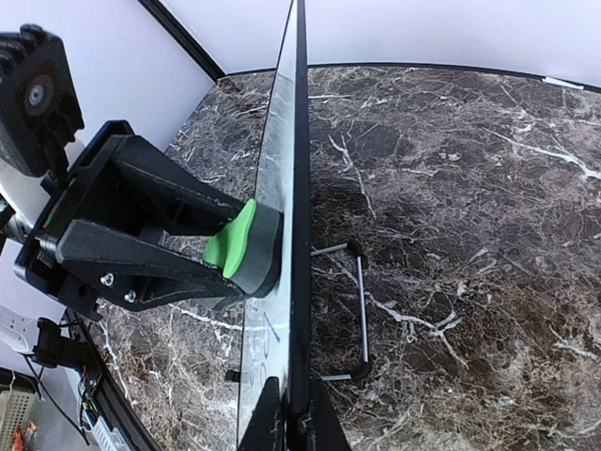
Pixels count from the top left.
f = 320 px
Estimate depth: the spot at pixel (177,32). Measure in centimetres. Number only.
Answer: 69.4
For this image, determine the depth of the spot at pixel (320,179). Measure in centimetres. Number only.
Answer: 44.3
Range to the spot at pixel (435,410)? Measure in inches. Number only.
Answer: 9.6
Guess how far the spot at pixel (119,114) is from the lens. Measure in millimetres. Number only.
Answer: 667
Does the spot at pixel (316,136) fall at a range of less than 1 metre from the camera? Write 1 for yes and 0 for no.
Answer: 1
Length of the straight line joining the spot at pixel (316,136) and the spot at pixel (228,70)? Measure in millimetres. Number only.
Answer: 477
